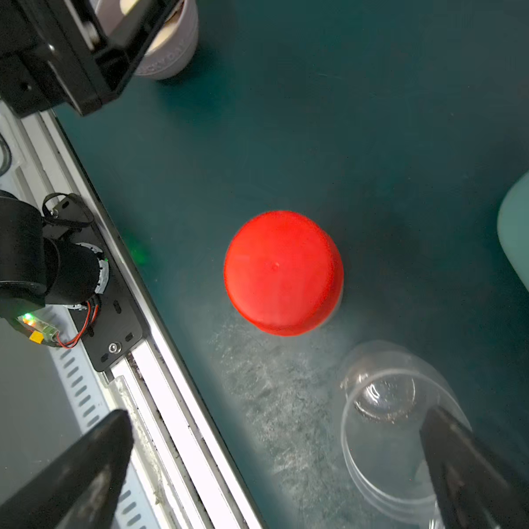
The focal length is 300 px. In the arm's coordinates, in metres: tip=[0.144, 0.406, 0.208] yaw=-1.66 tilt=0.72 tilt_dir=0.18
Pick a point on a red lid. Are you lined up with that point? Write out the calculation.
Red lid: pixel (282, 272)
Where the gripper would land if it went straight down: (322, 363)
Offset right in the image ≈ -0.010 m
Offset up in the image ≈ 0.058 m
Image right, in the arm's axes = (cos(yaw), sin(yaw)) = (cos(-1.66), sin(-1.66)) = (-0.089, -0.996)
Image up, in the arm's axes = (-sin(yaw), cos(yaw)) = (0.996, -0.089)
Move = offset right × image right + offset up × image up = -0.010 × (-0.089, -0.996) + 0.058 × (0.996, -0.089) = (0.059, 0.005) m
New position = tip + move = (0.144, 0.406) + (0.059, 0.005) = (0.203, 0.411) m
Length of the move = √(0.059² + 0.005²) = 0.059 m
Lined up (within 0.02 m)? 0.059 ≥ 0.02, so no
